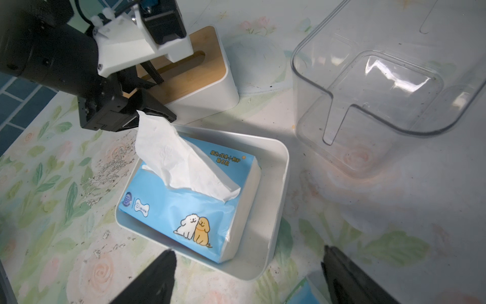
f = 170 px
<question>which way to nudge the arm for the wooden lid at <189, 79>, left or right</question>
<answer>left</answer>
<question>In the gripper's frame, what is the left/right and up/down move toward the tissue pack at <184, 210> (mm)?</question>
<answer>left: 62 mm and down: 32 mm</answer>
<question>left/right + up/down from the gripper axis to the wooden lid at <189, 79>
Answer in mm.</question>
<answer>left: 78 mm and up: 73 mm</answer>
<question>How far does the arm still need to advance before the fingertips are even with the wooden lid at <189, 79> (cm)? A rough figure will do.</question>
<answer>19 cm</answer>
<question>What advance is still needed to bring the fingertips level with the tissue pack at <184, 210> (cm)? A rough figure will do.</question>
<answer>7 cm</answer>
